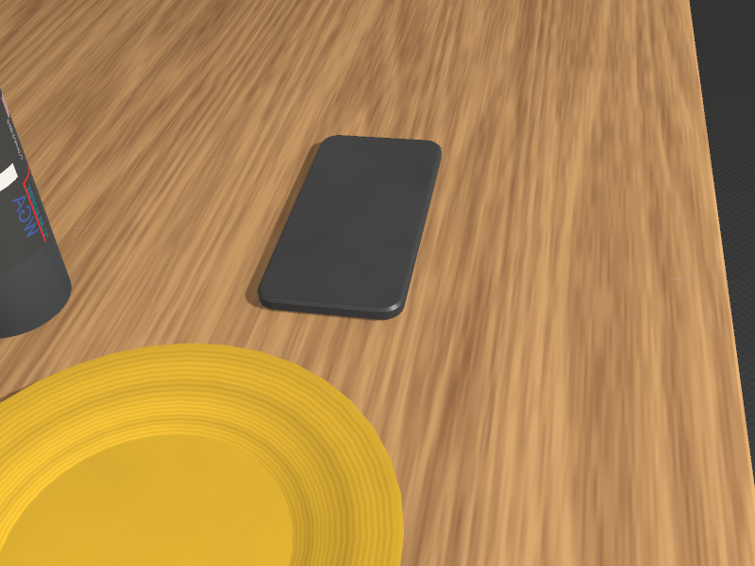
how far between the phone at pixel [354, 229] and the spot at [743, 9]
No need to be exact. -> 265 cm
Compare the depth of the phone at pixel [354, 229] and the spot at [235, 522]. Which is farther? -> the phone at pixel [354, 229]
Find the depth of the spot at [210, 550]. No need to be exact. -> 35 cm
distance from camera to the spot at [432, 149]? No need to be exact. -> 55 cm
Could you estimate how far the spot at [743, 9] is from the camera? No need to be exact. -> 275 cm
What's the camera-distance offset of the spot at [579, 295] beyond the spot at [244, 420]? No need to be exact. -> 6 cm
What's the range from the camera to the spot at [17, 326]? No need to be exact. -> 45 cm
